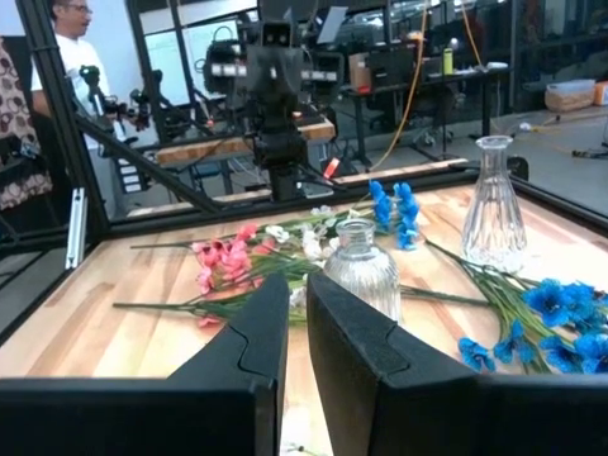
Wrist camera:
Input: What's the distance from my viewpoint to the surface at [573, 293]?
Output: 12.3 inches.
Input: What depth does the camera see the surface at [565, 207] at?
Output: 20.4 inches.
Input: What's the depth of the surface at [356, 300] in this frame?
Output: 3.4 inches.
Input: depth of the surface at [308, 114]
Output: 42.8 inches.
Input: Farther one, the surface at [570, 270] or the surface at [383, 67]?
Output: The surface at [383, 67].
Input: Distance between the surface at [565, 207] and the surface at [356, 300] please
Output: 20.8 inches.
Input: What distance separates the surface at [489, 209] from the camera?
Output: 16.5 inches.
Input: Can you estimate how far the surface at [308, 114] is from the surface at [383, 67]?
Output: 52.6 inches.
